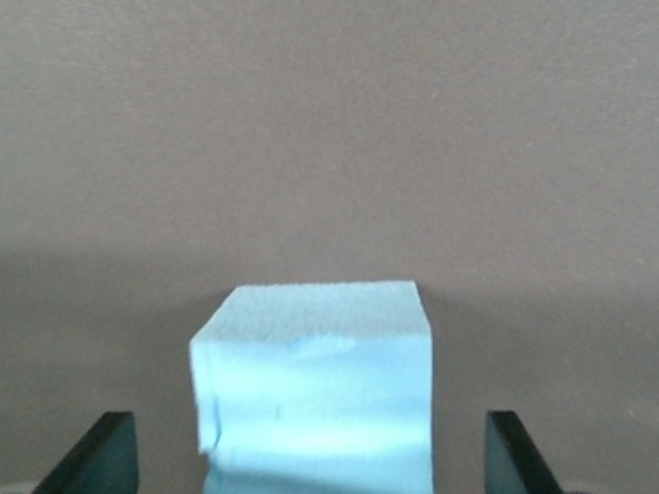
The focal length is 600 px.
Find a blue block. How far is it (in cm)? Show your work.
Position in the image: (314, 373)
Edges: (199, 433), (430, 429)
Span in pixels = sqrt((430 - 199)^2 + (433 - 429)^2) = 231 px
Real span ≈ 5.2 cm
Depth = focal length * real span / span in pixels = 600 * 5.2 / 231 = 13.5 cm
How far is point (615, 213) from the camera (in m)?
0.19
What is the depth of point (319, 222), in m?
0.19
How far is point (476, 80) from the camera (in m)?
0.18
